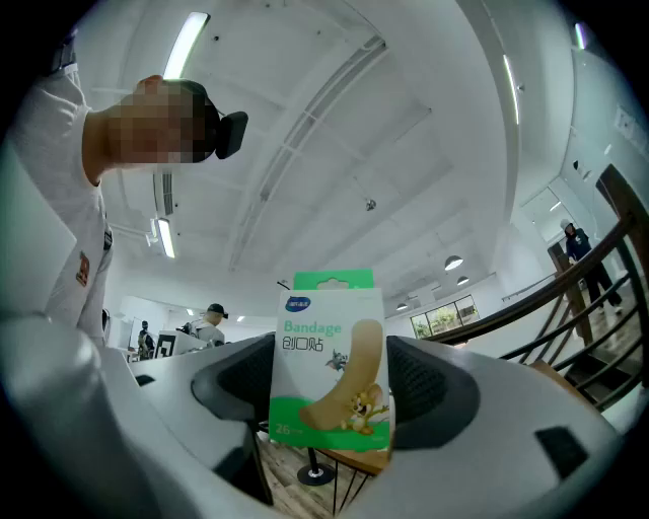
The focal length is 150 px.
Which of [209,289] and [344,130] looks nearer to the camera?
[344,130]

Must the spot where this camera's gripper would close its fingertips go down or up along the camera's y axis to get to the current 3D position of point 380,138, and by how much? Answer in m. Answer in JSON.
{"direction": "up", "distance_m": 2.383}

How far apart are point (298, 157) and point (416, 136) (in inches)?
92.75

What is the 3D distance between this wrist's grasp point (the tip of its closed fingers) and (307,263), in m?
5.399

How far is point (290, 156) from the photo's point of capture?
2.314m

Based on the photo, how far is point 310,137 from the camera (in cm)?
220.6

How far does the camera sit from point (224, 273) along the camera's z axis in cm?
494.5

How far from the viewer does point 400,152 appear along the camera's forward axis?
100.85 inches

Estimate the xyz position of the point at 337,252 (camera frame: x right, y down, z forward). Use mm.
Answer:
(399, -350, 5220)

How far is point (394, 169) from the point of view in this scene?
114.15 inches

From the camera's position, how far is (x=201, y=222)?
315.4 centimetres

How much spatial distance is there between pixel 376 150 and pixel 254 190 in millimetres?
2462

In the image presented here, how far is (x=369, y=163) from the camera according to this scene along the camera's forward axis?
2.757m

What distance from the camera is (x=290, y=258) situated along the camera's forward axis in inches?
202.37

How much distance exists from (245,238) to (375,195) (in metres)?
3.485

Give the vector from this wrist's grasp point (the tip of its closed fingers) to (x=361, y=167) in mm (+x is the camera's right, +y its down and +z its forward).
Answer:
(750, -2026, 2726)

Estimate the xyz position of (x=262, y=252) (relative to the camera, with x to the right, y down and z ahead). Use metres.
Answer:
(-2.008, -0.326, 4.658)

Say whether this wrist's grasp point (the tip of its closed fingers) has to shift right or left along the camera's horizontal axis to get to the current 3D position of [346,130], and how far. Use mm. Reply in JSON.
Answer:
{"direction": "right", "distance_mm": 367}

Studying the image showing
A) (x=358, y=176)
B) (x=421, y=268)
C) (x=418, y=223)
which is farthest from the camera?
(x=421, y=268)

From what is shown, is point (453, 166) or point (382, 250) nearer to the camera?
point (453, 166)

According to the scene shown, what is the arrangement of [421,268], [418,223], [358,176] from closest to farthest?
[358,176] → [418,223] → [421,268]

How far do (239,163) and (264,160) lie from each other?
53.3cm

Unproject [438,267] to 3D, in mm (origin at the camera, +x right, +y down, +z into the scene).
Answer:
(5304, 183, 6267)

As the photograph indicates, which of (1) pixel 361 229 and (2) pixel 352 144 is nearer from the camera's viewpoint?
(2) pixel 352 144

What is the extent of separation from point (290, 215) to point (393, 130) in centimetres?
288.7

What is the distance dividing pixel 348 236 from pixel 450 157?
3397 millimetres

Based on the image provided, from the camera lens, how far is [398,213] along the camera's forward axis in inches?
156.89
